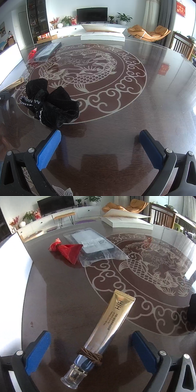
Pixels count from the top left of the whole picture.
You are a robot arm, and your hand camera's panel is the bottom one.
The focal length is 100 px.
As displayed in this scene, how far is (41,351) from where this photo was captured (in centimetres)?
7.6

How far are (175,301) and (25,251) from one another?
1.064ft

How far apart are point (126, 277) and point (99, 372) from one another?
0.500ft

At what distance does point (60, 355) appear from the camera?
0.333 ft

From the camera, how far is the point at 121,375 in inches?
3.41

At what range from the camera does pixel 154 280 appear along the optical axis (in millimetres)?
166

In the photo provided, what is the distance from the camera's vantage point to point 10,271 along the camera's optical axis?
11.2cm

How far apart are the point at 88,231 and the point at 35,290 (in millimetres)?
246

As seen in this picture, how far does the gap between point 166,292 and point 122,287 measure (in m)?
0.085

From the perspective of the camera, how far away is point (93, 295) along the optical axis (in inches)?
5.94

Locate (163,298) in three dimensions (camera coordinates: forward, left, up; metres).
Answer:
(0.144, -0.112, -0.005)

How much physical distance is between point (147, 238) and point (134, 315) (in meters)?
0.291

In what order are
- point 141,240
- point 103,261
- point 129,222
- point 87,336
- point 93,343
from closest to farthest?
point 93,343 → point 87,336 → point 103,261 → point 141,240 → point 129,222

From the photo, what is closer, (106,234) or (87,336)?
(87,336)

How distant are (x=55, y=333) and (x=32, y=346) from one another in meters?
0.051

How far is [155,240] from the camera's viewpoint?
27.1 cm

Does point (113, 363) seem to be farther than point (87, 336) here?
No

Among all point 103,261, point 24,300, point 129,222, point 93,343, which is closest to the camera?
point 93,343

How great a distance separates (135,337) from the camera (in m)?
0.101

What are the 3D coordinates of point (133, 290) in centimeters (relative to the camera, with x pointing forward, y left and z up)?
(15.4, -5.7, 0.7)

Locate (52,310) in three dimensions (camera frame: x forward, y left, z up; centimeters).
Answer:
(13.9, 6.8, -2.3)

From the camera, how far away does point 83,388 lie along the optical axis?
3.06 inches

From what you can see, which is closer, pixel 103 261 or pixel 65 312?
pixel 65 312
